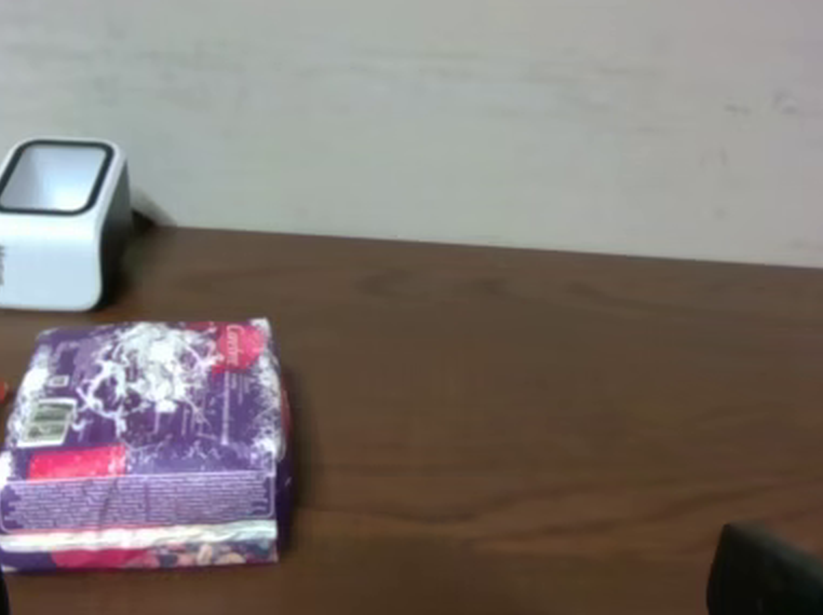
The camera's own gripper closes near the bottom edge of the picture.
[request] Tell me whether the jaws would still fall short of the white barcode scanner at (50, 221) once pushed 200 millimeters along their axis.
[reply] yes
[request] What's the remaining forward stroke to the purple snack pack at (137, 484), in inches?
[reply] ~5.9 inches
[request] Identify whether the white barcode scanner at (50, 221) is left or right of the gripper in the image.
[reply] left
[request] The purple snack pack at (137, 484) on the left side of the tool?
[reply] yes
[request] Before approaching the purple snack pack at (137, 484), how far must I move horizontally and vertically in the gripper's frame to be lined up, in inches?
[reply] left: 3.2 inches / down: 3.5 inches
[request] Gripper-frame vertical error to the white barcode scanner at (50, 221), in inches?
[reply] down: 1.7 inches
